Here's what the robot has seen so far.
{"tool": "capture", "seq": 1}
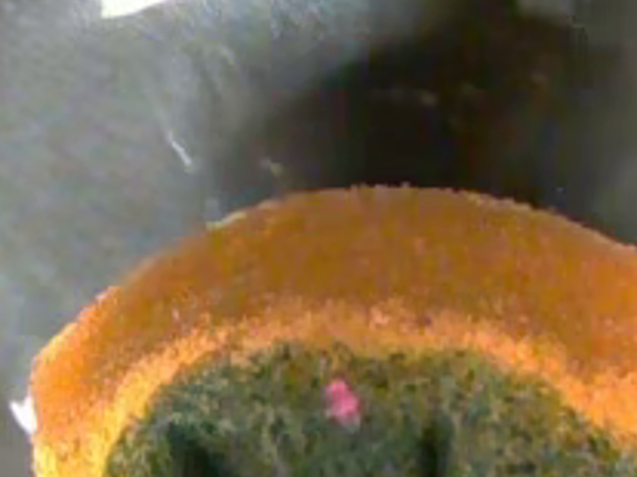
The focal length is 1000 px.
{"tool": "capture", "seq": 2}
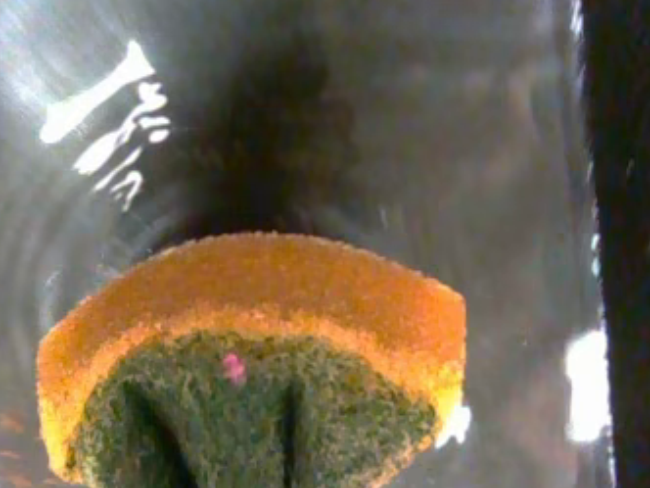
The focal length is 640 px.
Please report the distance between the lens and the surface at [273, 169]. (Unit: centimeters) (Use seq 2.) Approximately 13.6 centimeters
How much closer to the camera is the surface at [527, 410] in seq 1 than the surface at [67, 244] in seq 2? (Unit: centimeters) 7.0 centimeters
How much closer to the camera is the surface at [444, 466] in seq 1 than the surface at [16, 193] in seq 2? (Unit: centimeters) 6.3 centimeters
